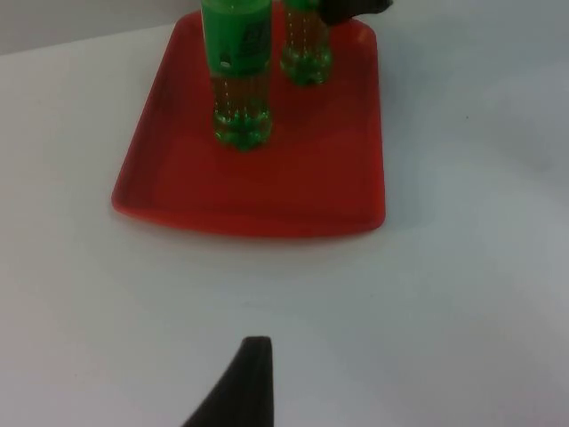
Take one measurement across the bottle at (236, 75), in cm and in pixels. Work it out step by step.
Real span: about 5.4 cm
Edge pixels: (210, 75), (268, 75)
Apparent span = 268 - 210 = 58 px
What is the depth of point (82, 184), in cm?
53.4
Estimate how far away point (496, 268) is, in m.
0.484
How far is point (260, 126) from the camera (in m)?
0.556
